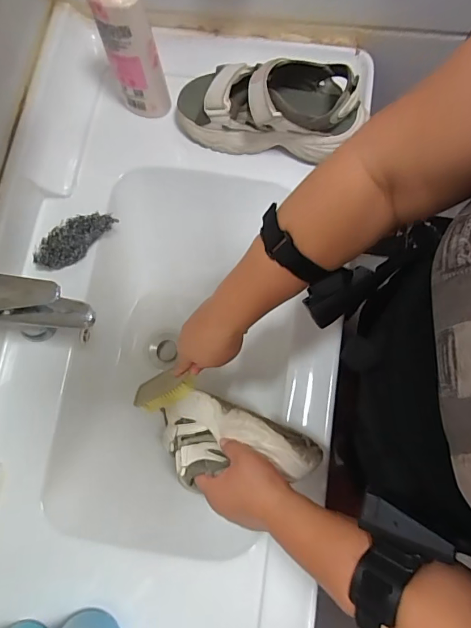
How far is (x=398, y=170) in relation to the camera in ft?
1.052

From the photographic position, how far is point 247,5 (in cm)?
59.7

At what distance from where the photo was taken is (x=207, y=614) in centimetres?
52.3

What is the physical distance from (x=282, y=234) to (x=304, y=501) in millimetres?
238

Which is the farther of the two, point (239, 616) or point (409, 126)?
point (239, 616)

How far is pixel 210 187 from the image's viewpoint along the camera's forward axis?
2.035ft

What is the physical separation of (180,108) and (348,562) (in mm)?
567

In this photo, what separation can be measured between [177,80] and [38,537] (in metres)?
0.658

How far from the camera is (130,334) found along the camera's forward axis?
66.6 cm

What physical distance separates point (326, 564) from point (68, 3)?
758 mm

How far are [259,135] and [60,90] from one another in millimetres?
288

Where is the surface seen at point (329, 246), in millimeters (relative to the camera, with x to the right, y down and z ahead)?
(82, -59, 374)

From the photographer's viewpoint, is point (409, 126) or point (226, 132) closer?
point (409, 126)

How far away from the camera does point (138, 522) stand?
54.6cm

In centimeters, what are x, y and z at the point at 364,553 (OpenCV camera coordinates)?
(10.1, 18.6, 33.6)

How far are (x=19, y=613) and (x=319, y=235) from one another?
545mm

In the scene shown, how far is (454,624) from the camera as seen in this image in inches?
11.12

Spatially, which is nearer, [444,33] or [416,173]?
[416,173]

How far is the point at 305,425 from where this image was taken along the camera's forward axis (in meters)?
0.524

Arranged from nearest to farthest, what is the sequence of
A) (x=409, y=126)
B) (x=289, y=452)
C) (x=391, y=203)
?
(x=409, y=126), (x=391, y=203), (x=289, y=452)

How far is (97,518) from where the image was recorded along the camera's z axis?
54.0 cm

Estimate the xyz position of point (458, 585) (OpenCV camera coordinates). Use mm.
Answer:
(155, 189, 300)

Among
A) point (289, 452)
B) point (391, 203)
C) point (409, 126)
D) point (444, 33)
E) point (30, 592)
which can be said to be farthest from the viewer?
point (444, 33)
